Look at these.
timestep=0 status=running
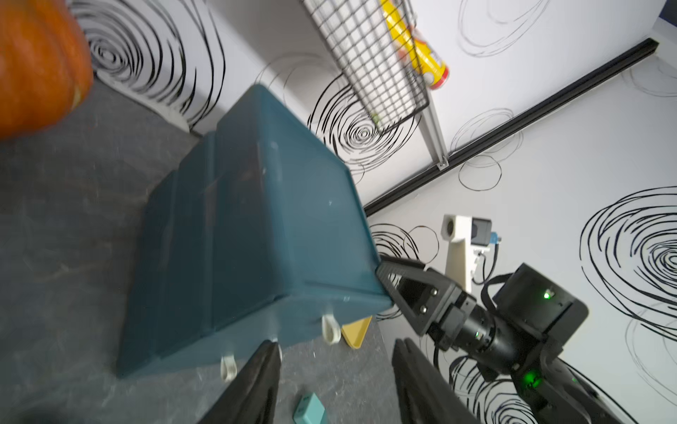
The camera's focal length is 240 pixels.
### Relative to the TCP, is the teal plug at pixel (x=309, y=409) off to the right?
no

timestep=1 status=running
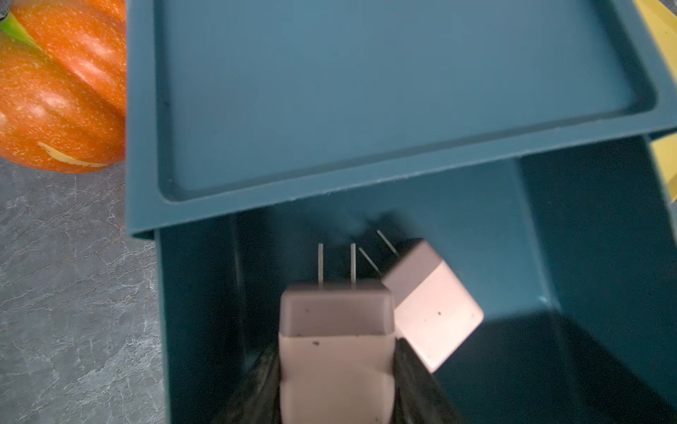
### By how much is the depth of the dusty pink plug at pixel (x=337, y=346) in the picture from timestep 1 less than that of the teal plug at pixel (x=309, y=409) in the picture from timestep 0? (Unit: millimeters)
277 millimetres

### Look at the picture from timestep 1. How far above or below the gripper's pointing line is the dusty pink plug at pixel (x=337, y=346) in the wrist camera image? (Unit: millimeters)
up 17 millimetres

